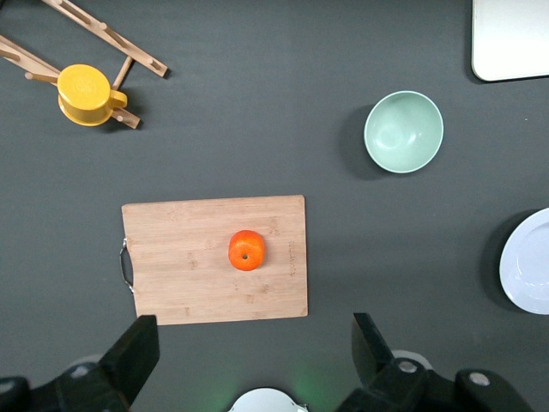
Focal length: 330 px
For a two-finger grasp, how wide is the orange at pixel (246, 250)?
~63 millimeters.

